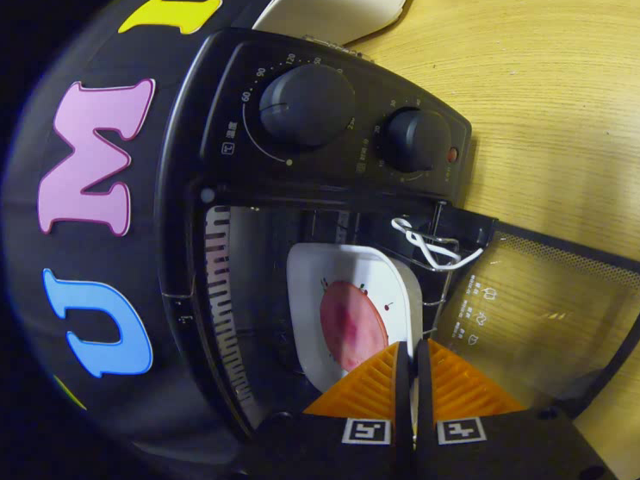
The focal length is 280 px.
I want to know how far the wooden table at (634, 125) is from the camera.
Around 7.3 cm.
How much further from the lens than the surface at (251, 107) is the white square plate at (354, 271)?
Around 9.0 cm.
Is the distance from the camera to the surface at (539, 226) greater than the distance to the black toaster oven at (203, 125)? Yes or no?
Yes.
